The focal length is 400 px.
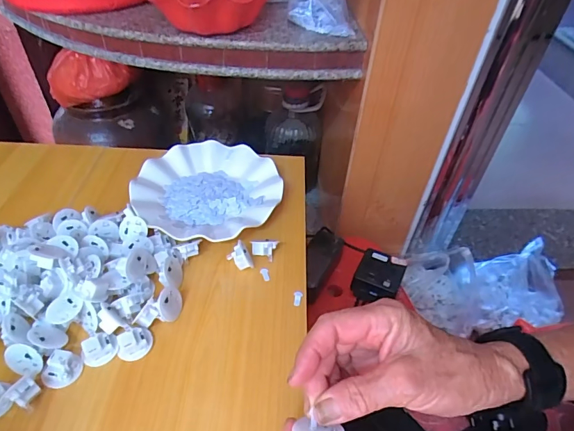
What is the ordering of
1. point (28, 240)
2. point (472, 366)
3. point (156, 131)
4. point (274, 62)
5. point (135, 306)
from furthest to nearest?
point (156, 131)
point (274, 62)
point (28, 240)
point (135, 306)
point (472, 366)

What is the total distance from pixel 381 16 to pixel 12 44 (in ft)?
3.070

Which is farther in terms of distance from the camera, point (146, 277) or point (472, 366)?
point (146, 277)

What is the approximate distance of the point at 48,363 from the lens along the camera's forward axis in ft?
1.063

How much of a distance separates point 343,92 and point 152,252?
27.07 inches

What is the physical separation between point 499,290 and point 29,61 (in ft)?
4.319

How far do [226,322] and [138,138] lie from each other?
817 mm

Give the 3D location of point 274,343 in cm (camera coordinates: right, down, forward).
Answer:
(-1.2, 12.0, 37.1)

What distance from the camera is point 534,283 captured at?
3.229 feet

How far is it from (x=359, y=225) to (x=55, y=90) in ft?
2.681

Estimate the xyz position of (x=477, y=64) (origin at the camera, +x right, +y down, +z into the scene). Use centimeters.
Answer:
(30.3, -23.9, 67.9)

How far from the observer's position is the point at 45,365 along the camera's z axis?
0.324 metres

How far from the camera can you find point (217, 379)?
1.110 feet

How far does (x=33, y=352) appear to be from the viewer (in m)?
0.321

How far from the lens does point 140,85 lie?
3.916ft

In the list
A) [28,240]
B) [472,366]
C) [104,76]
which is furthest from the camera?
[104,76]

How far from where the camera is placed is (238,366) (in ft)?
1.149

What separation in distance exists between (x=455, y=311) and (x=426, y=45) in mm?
574

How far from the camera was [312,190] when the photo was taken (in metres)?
1.239

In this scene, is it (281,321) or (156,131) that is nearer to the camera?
(281,321)

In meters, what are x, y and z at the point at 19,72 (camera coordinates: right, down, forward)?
(-0.714, -0.379, 1.034)

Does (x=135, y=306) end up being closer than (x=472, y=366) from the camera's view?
No

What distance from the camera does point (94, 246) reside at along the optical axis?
41.7cm
